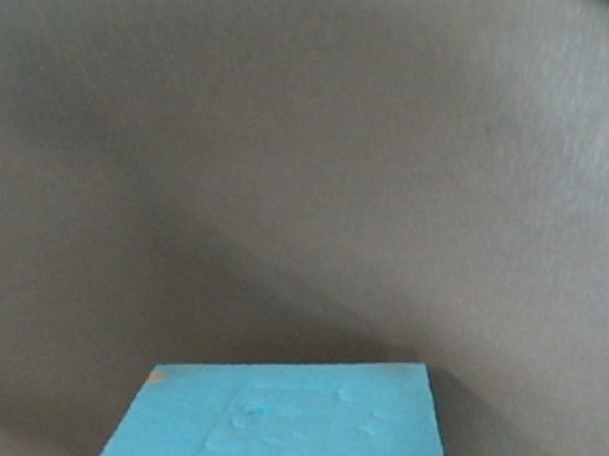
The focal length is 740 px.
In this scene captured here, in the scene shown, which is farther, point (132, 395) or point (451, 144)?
point (132, 395)

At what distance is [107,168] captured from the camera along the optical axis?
0.171m

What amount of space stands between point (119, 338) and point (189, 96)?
2.40 inches

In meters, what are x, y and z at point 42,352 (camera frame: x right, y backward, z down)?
(-0.065, -0.184, 0.031)

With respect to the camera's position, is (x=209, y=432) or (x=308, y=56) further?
(x=308, y=56)

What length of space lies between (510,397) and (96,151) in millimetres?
110

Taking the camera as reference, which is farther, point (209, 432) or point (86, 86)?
point (86, 86)

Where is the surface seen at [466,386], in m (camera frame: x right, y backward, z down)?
(0.038, -0.168, 0.037)

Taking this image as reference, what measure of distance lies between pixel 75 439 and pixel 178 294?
5.0 cm

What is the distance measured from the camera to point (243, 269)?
0.560 ft

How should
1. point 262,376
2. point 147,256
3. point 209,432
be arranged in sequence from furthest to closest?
point 147,256 > point 262,376 > point 209,432

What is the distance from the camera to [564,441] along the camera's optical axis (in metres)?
0.167

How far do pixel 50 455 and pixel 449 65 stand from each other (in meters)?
0.138

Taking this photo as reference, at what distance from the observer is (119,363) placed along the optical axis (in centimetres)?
18.1

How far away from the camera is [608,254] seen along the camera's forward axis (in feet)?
0.515

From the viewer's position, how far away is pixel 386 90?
0.516ft

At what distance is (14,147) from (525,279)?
0.120 meters

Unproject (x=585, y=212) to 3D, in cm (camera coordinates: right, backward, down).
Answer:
(6.0, -15.6, -0.3)

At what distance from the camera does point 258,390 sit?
0.477 ft

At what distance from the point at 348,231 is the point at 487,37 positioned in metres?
0.050

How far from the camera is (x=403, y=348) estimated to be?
0.554ft

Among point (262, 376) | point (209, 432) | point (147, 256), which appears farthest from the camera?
point (147, 256)

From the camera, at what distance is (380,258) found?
0.542 feet
